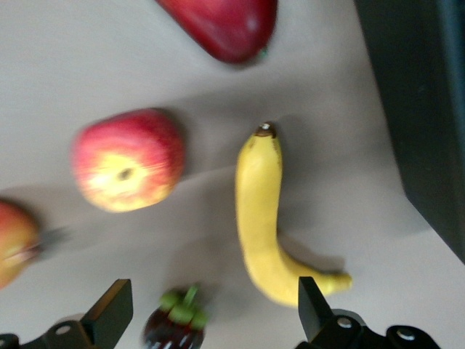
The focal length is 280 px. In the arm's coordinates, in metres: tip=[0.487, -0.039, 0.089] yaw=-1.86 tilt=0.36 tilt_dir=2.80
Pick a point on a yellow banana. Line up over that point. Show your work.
Yellow banana: pixel (259, 218)
Spot straight below the gripper: (224, 198)
Gap right in the picture ≈ 0.029 m
Gap up in the picture ≈ 0.000 m
Picture right, in the arm's axes = (cos(yaw), sin(yaw)) = (cos(-1.86), sin(-1.86)) = (-0.285, -0.958)
Picture up, in the arm's axes = (-sin(yaw), cos(yaw)) = (0.958, -0.285)
Move = gap right · picture right + gap up · picture up = 0.029 · (-0.285, -0.958) + 0.000 · (0.958, -0.285) = (-0.008, -0.028) m
Goal = tip + move = (0.487, -0.039) + (-0.008, -0.028) = (0.479, -0.067) m
Length of the move = √((-0.008)² + (-0.028)²) = 0.029 m
Lined up to begin with (within 0.02 m)? 0.029 ≥ 0.02, so no
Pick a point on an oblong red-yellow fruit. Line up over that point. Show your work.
Oblong red-yellow fruit: pixel (225, 25)
Spot straight below the gripper: (224, 198)
Gap right in the picture ≈ 0.008 m
Gap up in the picture ≈ 0.136 m
Picture right, in the arm's axes = (cos(yaw), sin(yaw)) = (cos(-1.86), sin(-1.86)) = (-0.285, -0.958)
Picture up, in the arm's axes = (-sin(yaw), cos(yaw)) = (0.958, -0.285)
Move = gap right · picture right + gap up · picture up = 0.008 · (-0.285, -0.958) + 0.136 · (0.958, -0.285) = (0.128, -0.046) m
Goal = tip + move = (0.487, -0.039) + (0.128, -0.046) = (0.615, -0.085) m
Length of the move = √(0.128² + (-0.046)²) = 0.136 m
Lined up to begin with (within 0.02 m)? 0.136 ≥ 0.02, so no
